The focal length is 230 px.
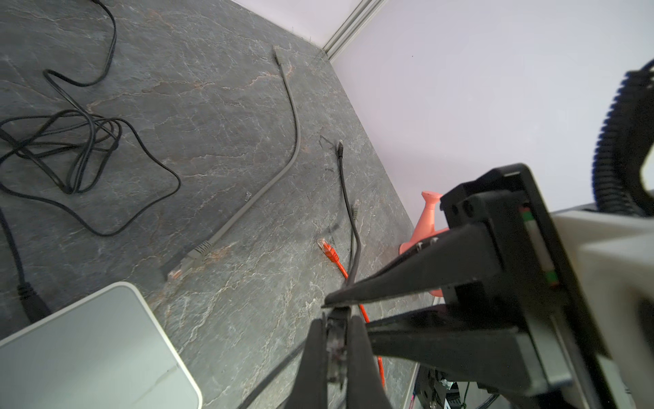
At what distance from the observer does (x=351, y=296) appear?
109 millimetres

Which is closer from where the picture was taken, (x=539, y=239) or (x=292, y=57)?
(x=539, y=239)

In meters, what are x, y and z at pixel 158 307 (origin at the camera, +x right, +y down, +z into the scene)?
(-0.139, 0.080, 0.185)

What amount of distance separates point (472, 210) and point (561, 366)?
59 mm

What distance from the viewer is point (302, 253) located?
12.44 inches

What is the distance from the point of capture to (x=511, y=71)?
0.545 m

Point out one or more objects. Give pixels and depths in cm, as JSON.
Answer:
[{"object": "black plug", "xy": [336, 339], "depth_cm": 8.6}]

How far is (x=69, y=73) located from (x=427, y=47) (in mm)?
703

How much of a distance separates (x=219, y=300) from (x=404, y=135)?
2.109 ft

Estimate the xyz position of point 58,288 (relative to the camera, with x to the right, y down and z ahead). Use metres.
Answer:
(-0.181, 0.054, 0.153)

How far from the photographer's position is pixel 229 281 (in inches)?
9.12

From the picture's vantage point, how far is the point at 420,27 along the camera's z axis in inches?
24.31

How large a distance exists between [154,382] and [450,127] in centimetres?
72.0

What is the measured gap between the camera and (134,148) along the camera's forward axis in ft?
0.713

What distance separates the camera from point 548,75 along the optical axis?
0.514 meters

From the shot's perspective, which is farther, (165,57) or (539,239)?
(165,57)

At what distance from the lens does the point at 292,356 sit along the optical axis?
24.7 centimetres

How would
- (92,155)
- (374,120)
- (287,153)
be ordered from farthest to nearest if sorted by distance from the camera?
(374,120)
(287,153)
(92,155)
